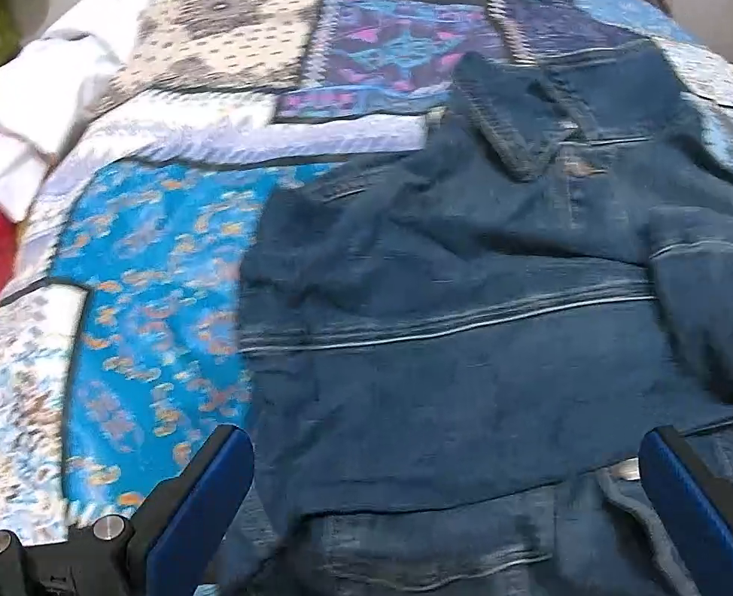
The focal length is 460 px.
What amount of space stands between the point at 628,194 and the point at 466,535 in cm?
24.4

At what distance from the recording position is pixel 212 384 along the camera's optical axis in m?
0.269

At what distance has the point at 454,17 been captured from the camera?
1.557 feet

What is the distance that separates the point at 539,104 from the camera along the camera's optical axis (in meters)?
0.293

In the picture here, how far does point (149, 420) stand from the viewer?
234mm

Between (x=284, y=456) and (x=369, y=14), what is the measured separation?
1.543ft

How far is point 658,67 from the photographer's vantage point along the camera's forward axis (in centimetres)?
27.7

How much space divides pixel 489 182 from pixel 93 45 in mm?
509

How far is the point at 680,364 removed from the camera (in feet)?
0.728

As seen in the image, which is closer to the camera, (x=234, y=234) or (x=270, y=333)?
(x=270, y=333)

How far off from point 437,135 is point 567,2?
42.0 centimetres

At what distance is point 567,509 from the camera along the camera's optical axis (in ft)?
0.639

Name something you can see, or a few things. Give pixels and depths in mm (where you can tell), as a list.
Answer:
- white cloth (31, 116)
- blue denim jacket (482, 304): 272 mm
- patchwork bedspread (159, 236): 307 mm

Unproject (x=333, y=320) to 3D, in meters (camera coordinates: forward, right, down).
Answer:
(0.272, -0.019, 0.013)

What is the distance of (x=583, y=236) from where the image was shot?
0.272 metres

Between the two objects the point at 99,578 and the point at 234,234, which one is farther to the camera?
the point at 234,234

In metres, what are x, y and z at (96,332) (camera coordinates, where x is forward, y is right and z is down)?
(0.247, -0.166, 0.020)

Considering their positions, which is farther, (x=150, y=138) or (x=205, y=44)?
(x=205, y=44)
